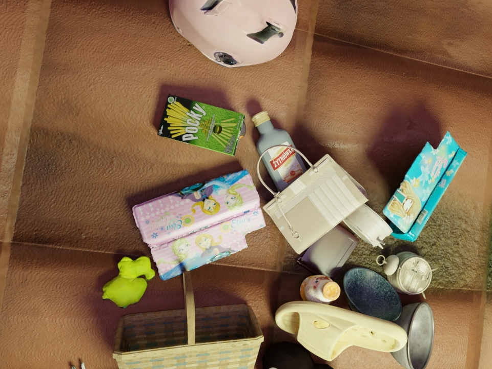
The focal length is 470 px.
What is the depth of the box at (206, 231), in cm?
90.0
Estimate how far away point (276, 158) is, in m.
0.924
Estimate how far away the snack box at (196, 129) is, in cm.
89.5
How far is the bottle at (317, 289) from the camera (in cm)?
93.3
